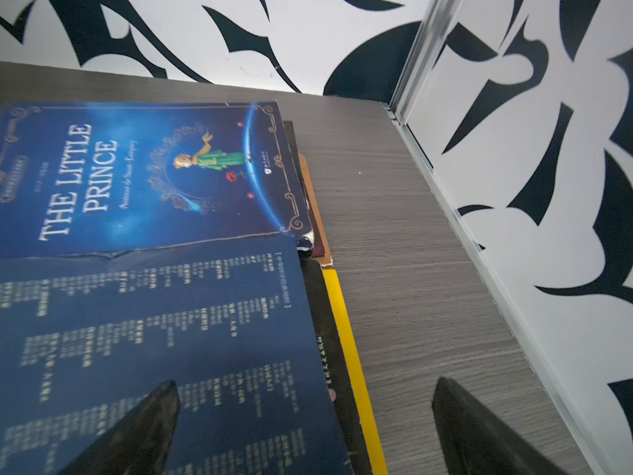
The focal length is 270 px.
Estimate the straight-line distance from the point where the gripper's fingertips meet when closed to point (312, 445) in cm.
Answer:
4.4

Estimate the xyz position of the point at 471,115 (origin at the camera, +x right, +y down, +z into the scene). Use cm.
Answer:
(22.9, -16.8, 39.7)

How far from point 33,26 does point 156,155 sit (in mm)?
368

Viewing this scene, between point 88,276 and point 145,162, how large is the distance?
97 mm

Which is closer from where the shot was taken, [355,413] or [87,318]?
[87,318]

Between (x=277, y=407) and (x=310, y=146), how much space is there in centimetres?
31.7

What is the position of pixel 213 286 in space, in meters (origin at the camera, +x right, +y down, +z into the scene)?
(-0.059, 0.026, 0.149)

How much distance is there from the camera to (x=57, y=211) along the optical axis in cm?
16.6

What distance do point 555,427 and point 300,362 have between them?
22.9cm

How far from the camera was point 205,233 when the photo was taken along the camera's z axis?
0.579 feet

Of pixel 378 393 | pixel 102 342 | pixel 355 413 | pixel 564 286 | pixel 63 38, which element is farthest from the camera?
pixel 63 38

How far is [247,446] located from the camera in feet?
0.377

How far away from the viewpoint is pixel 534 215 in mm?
314

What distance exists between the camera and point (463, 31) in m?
0.403

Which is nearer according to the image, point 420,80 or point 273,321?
point 273,321

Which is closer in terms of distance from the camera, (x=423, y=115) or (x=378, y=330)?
(x=378, y=330)

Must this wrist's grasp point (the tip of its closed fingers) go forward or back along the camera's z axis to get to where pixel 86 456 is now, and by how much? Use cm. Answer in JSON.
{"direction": "back", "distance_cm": 3.4}

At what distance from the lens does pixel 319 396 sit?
131 mm

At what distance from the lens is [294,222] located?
18.9 cm

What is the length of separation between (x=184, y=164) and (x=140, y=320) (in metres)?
0.118

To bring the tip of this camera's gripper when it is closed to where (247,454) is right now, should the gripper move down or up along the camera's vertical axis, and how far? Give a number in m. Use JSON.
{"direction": "down", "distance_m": 0.036}

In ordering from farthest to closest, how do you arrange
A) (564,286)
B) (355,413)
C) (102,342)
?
(564,286)
(355,413)
(102,342)

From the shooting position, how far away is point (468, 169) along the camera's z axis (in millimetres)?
400

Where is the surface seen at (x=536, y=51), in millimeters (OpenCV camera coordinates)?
(255, -201, 314)

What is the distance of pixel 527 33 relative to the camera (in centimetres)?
32.2

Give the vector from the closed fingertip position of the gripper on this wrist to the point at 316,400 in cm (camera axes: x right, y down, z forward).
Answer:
(0.1, 2.3, 3.5)

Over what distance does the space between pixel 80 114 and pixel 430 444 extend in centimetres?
35.6
